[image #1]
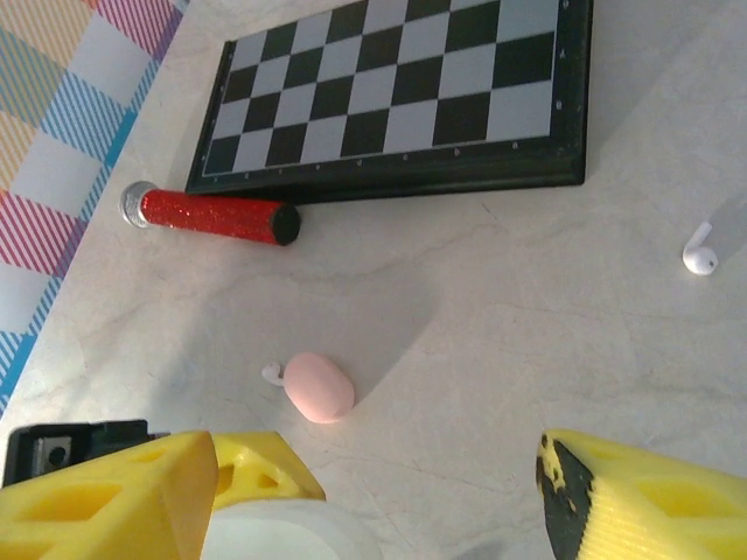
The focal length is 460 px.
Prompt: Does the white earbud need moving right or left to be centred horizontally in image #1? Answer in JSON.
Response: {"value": "left"}

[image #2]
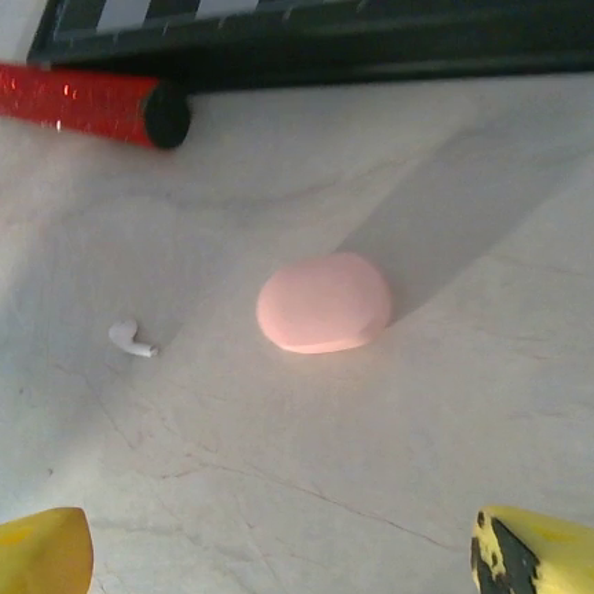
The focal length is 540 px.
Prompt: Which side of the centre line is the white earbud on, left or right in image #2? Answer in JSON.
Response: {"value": "left"}

